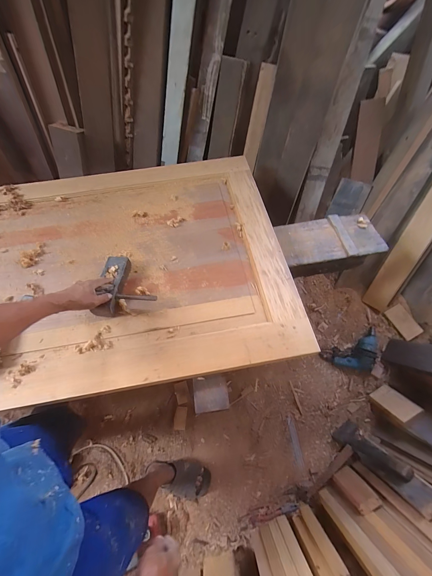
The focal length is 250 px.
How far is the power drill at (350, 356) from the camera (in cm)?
121.9
